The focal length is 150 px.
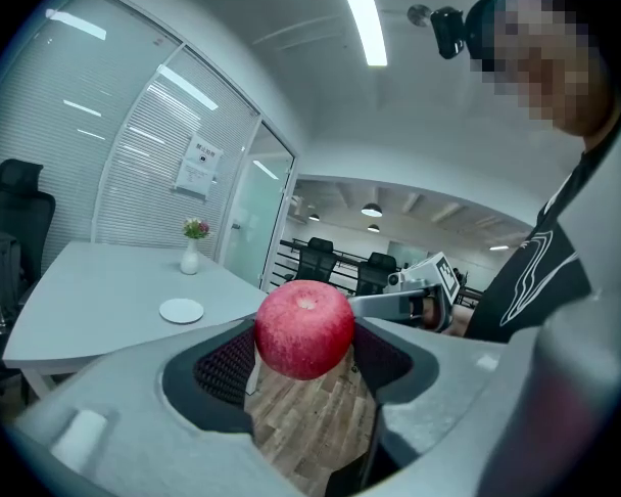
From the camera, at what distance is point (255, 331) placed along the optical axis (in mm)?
84

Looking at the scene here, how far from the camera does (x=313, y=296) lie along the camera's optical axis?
0.298 feet

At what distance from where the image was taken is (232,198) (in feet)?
4.880

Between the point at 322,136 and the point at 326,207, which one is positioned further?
the point at 326,207

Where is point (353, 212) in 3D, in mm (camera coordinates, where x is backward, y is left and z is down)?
(-5152, -1507, -1258)

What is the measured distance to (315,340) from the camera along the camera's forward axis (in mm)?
74

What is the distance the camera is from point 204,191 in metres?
1.200

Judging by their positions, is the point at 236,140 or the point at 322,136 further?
the point at 322,136

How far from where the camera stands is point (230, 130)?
120.2 centimetres

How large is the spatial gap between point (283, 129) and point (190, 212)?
1.653 m

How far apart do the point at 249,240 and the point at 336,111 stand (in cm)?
282.6

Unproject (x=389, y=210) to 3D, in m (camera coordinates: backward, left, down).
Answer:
(-4.892, -2.733, -1.315)

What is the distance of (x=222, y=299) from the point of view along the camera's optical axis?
0.624 m

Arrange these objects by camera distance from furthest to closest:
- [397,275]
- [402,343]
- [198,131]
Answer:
1. [198,131]
2. [397,275]
3. [402,343]

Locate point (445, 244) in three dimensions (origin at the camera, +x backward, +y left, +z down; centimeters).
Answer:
(-426.0, -459.4, -9.8)

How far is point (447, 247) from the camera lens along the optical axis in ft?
13.857

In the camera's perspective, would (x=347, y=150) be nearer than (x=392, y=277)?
No

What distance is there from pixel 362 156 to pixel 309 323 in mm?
2567

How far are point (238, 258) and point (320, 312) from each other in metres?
2.659

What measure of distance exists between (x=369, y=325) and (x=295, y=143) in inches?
105.45

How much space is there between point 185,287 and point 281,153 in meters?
2.254

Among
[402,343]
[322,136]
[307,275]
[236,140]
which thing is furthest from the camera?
[322,136]

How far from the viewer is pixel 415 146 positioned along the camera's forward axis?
1765 millimetres
